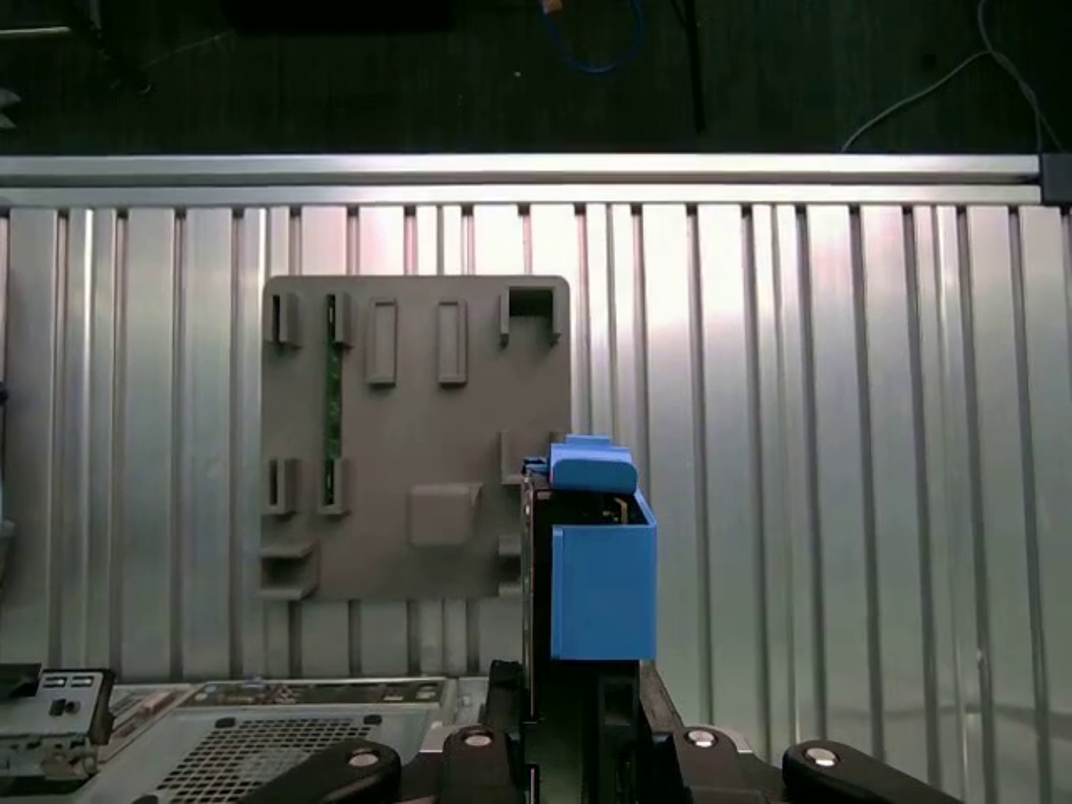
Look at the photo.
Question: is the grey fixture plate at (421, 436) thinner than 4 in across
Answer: nope

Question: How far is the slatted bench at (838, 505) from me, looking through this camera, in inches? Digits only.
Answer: 18.1

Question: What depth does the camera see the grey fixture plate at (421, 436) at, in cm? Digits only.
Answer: 44.2

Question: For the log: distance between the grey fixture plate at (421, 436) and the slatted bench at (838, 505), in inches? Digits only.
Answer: 11.5

